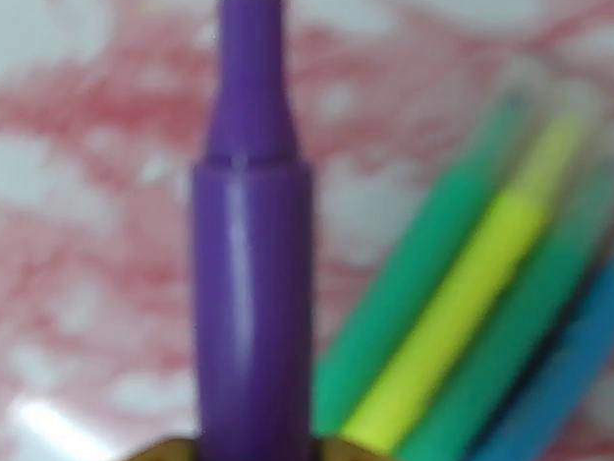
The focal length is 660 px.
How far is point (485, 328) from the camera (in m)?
0.150
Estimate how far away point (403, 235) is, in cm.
16.4
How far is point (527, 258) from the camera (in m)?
0.151
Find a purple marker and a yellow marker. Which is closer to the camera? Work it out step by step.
Purple marker: at (251, 180), depth ≈ 7.0 cm
Yellow marker: at (519, 214), depth ≈ 15.2 cm
Comparison: 7.0 < 15.2
Answer: purple marker
